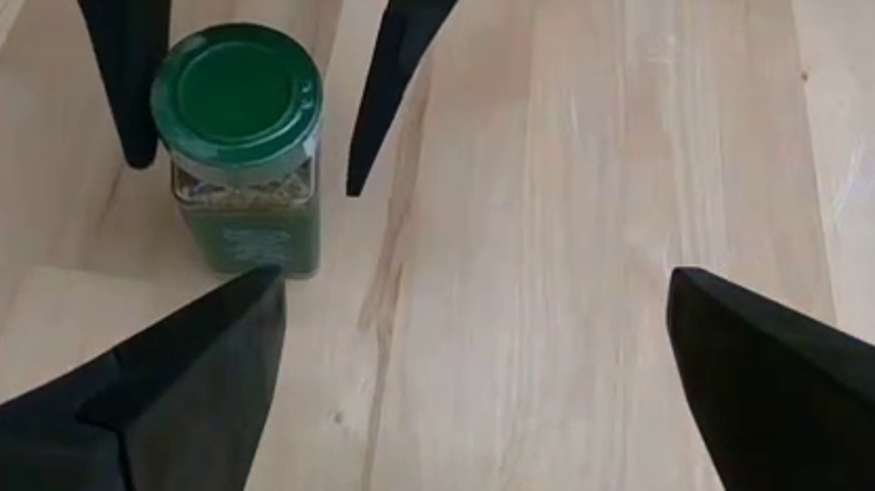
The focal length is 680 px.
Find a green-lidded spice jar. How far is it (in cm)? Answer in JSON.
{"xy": [238, 76], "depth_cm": 18.1}
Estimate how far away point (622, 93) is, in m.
0.326
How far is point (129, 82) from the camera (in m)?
0.181
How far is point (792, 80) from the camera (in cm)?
34.3
